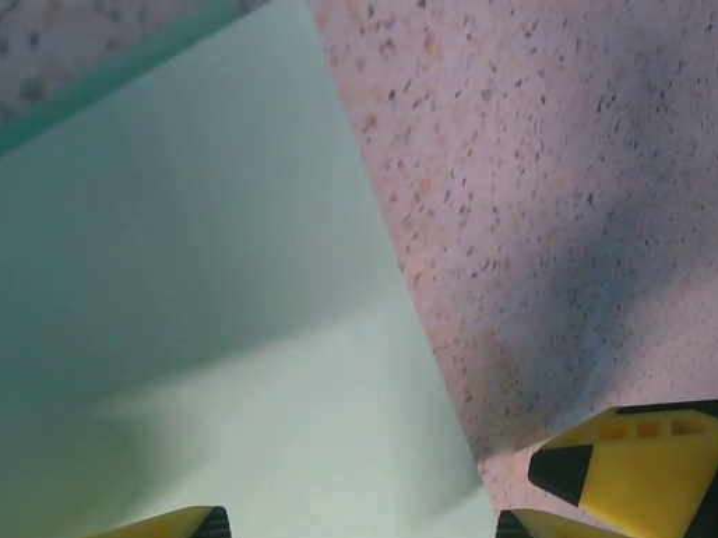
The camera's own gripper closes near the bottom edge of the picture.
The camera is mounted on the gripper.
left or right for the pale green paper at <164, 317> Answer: left
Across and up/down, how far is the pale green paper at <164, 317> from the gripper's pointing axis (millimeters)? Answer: 39 mm to the left and 27 mm up
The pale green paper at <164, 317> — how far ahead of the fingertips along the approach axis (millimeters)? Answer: 29 mm
